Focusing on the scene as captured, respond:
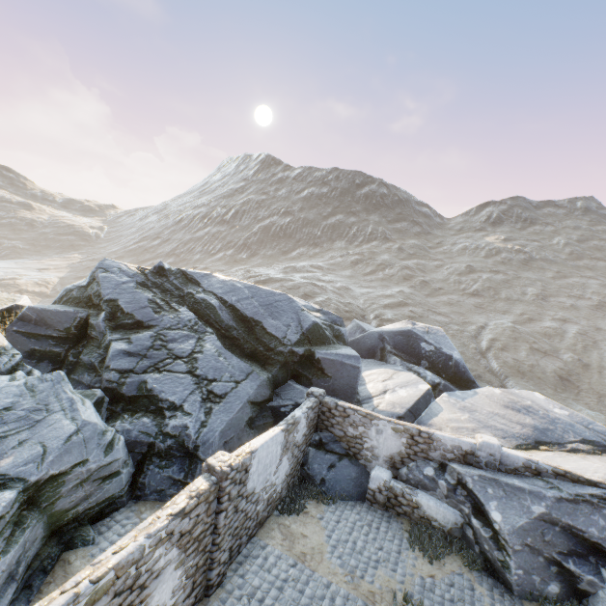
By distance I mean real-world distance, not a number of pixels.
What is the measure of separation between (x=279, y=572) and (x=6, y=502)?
662 cm

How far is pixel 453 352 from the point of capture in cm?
1953

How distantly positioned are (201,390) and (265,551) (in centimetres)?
555

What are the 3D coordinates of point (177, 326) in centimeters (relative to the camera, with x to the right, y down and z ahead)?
(-572, 109, 1402)

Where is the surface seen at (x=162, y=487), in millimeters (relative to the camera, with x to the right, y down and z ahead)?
(-4593, 6062, 10052)

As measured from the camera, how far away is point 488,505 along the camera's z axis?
31.2ft

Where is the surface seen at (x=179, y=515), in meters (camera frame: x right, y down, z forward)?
(-2.43, 4.22, 6.08)

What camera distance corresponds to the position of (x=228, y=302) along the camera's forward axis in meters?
16.1

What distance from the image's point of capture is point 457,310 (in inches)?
1854

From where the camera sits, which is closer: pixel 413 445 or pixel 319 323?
pixel 413 445

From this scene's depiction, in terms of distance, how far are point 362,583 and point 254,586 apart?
290 cm

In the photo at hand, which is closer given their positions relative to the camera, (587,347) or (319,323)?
(319,323)

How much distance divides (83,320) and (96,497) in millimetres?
8397

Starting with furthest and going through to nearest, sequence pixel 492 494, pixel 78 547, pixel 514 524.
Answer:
pixel 492 494 → pixel 514 524 → pixel 78 547

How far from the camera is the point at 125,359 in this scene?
1203 centimetres

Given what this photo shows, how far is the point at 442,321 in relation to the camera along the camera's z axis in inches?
1645

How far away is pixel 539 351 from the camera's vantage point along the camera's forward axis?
36286mm

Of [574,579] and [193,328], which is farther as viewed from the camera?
[193,328]

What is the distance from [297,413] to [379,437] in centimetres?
344

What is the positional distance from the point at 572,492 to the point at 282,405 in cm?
1010

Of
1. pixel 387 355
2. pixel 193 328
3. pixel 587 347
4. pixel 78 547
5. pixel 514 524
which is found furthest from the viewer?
pixel 587 347

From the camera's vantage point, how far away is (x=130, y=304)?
14267 millimetres

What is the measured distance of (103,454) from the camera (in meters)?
8.67
